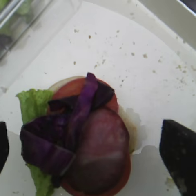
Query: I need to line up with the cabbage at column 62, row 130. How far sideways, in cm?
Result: 1.5 cm to the left
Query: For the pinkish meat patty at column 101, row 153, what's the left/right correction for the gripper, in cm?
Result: 1.2 cm to the right
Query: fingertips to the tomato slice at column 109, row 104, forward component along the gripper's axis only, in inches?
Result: Roughly 1.4 in
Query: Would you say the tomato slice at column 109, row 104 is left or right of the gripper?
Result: Right
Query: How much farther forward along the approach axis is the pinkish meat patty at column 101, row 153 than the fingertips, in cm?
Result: Roughly 1.2 cm
